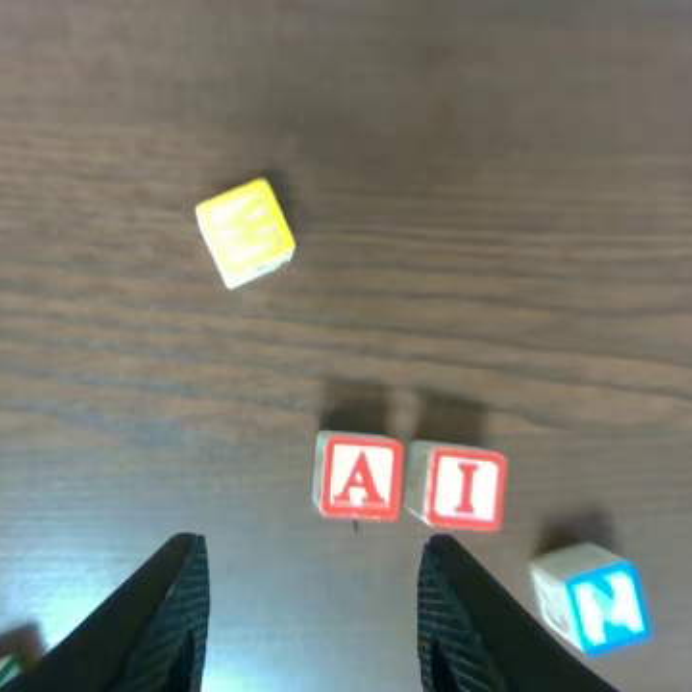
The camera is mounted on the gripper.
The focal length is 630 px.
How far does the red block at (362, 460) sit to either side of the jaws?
2.1 cm right
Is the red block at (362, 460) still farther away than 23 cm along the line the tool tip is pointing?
No
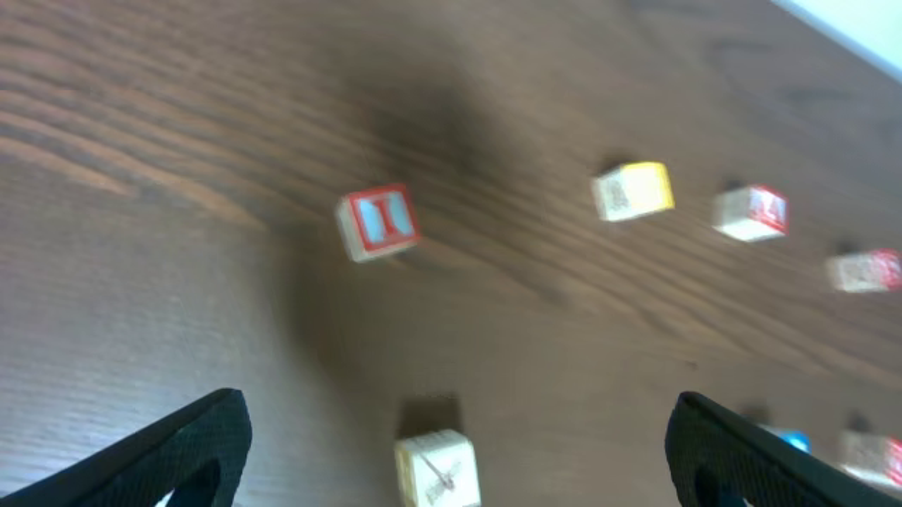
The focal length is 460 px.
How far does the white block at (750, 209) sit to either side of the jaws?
21.6 cm right
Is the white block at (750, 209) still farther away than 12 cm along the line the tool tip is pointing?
Yes
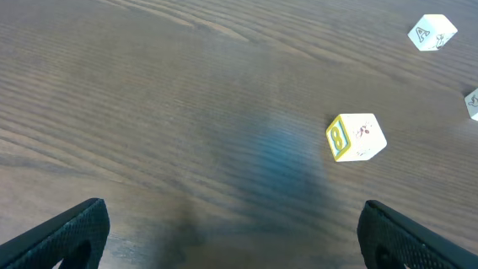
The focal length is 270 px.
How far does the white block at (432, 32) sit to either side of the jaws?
23.1 cm right
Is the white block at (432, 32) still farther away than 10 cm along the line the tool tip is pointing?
Yes
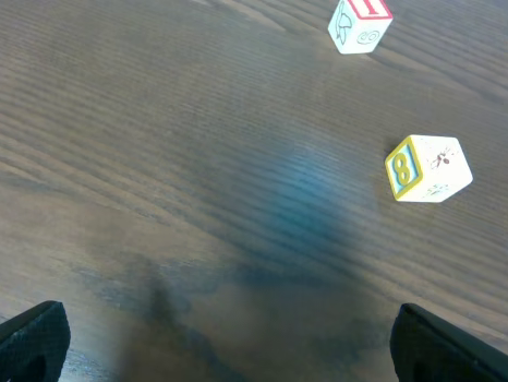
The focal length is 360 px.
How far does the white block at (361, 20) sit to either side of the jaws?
9.3 cm right
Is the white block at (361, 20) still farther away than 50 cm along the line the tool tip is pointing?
No
